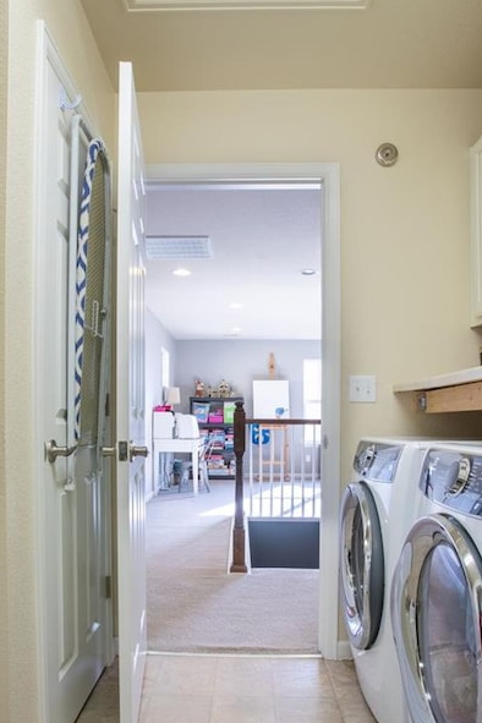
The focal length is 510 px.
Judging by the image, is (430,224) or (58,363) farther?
(430,224)

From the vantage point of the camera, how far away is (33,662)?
4.03 feet

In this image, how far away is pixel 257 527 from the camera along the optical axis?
427 cm

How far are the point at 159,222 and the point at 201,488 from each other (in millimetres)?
4498

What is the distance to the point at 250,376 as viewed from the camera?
9500 millimetres

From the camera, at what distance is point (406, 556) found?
50.1 inches

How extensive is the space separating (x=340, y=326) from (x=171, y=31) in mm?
1223

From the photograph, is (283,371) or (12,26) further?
(283,371)

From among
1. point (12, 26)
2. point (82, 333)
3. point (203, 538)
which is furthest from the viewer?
point (203, 538)

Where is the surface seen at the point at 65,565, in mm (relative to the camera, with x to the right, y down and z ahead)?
(-539, 631, 1496)

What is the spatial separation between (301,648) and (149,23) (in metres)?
2.48

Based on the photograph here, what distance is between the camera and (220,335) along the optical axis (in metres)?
9.12

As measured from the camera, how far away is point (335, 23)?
1921 mm

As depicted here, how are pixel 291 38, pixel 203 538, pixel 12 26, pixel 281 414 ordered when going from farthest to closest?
pixel 281 414, pixel 203 538, pixel 291 38, pixel 12 26

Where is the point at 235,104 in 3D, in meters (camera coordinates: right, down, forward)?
(-0.03, -1.05, 2.27)

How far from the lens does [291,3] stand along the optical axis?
5.98ft

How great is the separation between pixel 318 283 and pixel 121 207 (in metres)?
4.36

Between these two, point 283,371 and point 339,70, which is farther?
point 283,371

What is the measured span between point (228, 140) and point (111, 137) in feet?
1.58

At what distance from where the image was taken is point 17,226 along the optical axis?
4.17 ft

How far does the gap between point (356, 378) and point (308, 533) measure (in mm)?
2489

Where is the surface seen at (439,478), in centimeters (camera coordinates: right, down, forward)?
(48, 29, 124)

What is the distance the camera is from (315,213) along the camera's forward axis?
3726mm
